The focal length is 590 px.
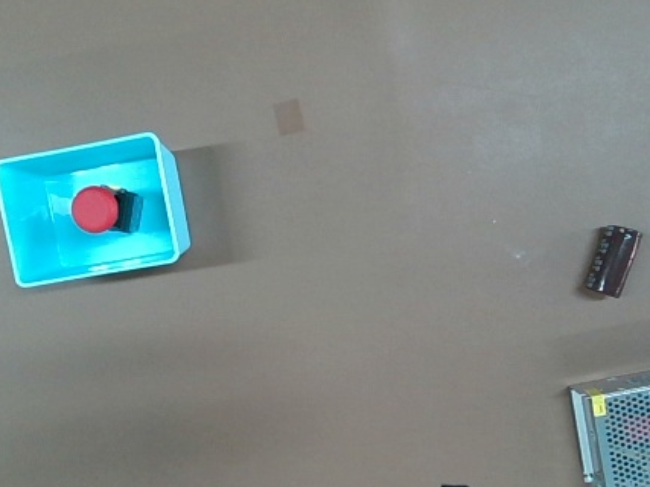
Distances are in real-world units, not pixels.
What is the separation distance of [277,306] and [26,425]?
0.281 meters

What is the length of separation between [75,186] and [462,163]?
0.362 meters

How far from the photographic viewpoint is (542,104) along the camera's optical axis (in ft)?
1.791

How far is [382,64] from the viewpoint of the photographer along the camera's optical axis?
0.547m

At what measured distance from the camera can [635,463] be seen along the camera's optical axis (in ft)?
1.726

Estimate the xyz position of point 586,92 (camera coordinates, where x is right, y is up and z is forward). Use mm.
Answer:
(235, 136, 545)

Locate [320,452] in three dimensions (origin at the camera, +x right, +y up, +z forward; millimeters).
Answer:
(-5, -204, 564)

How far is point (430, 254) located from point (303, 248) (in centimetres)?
11.8

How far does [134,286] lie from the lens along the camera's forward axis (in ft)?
1.836

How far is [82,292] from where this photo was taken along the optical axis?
56.1 cm

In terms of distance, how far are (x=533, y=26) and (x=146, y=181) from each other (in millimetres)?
379

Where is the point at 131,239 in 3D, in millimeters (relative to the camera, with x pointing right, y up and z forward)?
(-184, 3, 556)

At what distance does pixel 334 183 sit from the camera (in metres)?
0.552

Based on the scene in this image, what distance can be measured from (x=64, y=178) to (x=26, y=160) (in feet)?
0.206

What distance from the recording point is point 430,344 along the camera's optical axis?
557 mm

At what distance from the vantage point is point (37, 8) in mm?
551

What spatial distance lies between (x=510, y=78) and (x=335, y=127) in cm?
16.3

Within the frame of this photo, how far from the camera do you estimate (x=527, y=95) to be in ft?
1.791
